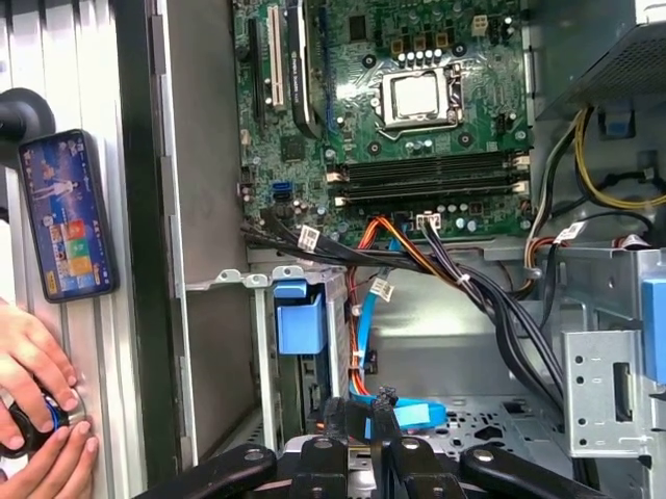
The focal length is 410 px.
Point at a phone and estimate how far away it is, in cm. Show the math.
Location: (58, 168)
Endpoints: (53, 135), (82, 298)
Size in pixels = √((82 − 53)² + (298 − 135)²) = 166 px
True size ≈ 16.5 cm
Distance from the camera = focal length × true size / size in pixels = 410 × 16.5 / 166 = 40.8 cm
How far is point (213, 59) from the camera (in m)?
0.331
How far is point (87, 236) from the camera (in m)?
0.406
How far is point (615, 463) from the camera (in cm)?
21.3
